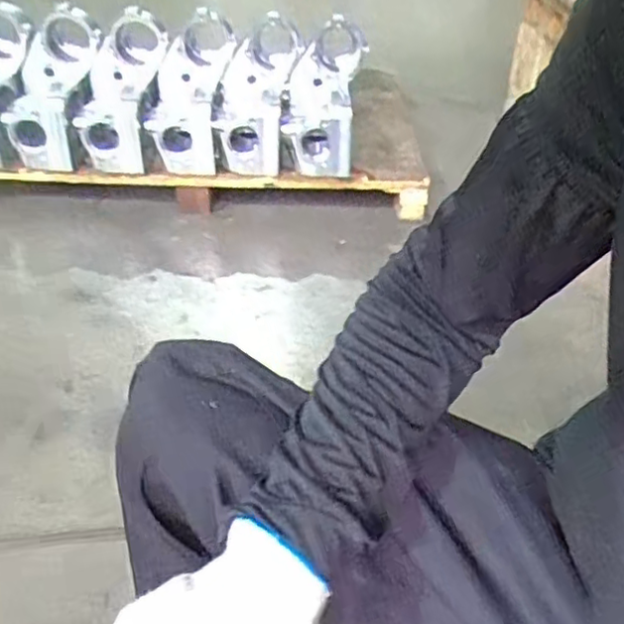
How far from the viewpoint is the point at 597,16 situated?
0.941ft

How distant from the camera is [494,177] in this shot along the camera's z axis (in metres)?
0.35

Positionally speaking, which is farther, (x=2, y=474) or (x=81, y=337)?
(x=81, y=337)

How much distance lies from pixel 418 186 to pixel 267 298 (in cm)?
53.0

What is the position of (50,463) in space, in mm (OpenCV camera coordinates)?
(-395, 230, 1026)

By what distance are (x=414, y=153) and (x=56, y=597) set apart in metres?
1.27

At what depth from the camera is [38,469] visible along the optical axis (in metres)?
1.01

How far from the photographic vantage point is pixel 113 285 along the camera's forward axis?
57.03 inches

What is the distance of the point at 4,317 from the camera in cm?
133.7

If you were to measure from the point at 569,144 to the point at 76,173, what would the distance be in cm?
154.7

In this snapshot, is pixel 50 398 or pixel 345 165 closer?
pixel 50 398

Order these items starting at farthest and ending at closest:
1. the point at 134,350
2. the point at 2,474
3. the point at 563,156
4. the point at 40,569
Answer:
1. the point at 134,350
2. the point at 2,474
3. the point at 40,569
4. the point at 563,156

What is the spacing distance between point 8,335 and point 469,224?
3.770ft

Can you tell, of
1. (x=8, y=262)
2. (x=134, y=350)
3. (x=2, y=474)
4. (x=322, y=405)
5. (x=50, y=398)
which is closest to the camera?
(x=322, y=405)

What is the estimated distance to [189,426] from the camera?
427 mm

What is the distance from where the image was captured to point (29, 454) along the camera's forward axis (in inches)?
40.95

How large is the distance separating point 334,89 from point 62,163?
2.229ft

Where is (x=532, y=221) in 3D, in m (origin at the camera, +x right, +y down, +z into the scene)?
(0.113, -0.046, 0.338)

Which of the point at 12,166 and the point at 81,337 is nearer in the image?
the point at 81,337

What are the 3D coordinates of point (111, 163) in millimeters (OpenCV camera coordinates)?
(-481, -357, 1649)

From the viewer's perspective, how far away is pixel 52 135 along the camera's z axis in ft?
5.37

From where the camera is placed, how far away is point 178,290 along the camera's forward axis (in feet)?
4.74

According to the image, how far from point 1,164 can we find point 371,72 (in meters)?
1.20
